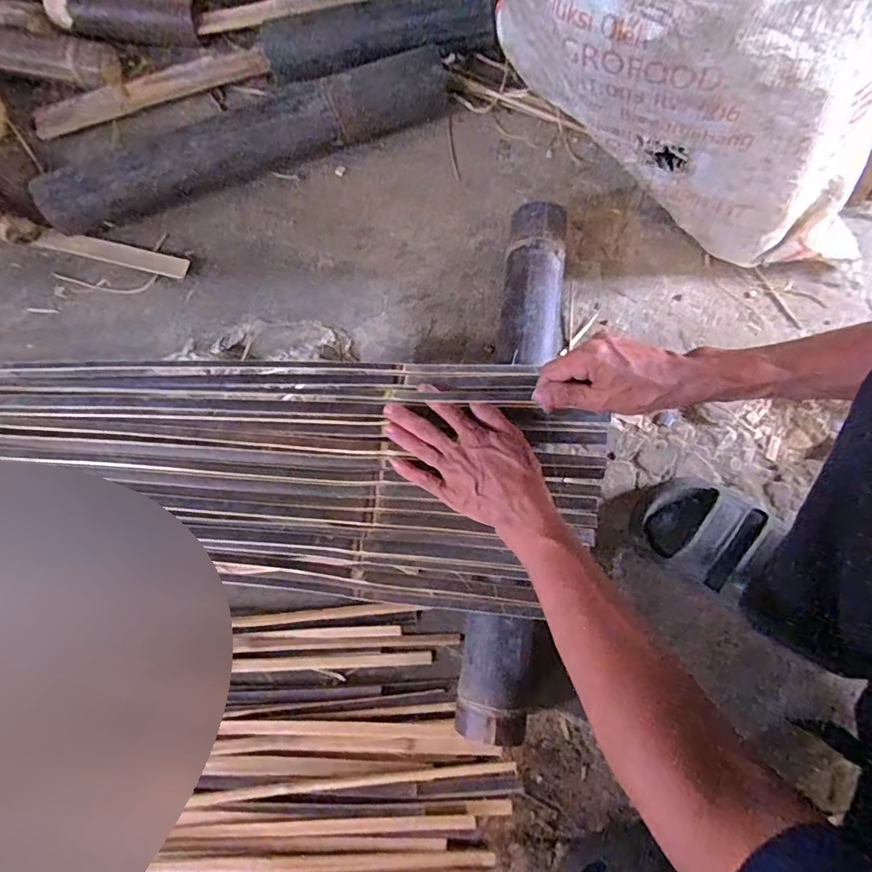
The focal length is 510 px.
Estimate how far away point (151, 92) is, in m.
0.70
